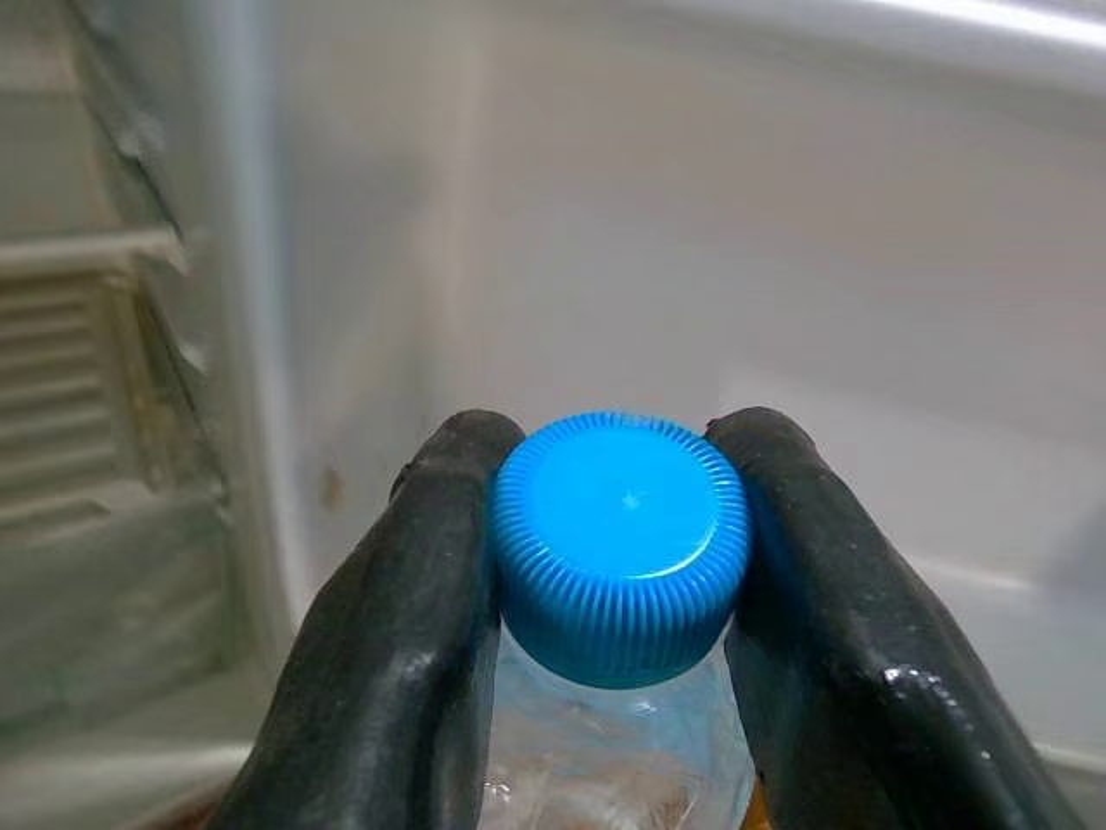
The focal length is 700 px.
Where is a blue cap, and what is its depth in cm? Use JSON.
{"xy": [619, 519], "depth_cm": 7.4}
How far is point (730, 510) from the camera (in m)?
0.075
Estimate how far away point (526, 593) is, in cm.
7.1
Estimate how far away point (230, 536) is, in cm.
49.3
